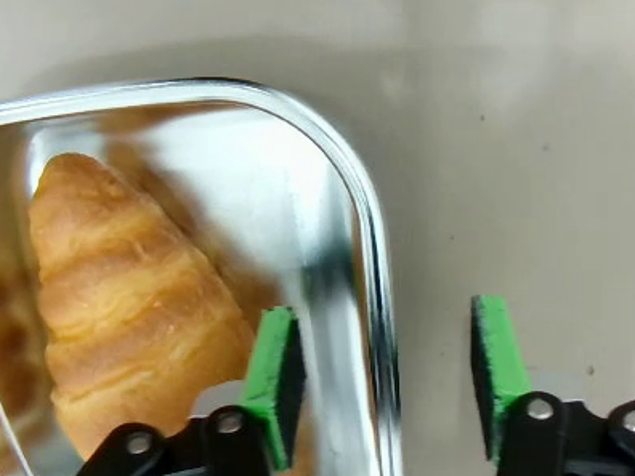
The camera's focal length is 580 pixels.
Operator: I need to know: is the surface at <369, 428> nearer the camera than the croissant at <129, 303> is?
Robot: no
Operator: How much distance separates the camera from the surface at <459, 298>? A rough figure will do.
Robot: 16 centimeters
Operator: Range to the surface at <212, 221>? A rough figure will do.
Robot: 16 centimeters
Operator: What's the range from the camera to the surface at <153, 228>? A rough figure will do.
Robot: 15 centimeters
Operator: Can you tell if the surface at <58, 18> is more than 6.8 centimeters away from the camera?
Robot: yes
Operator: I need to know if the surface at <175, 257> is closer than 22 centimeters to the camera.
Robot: yes
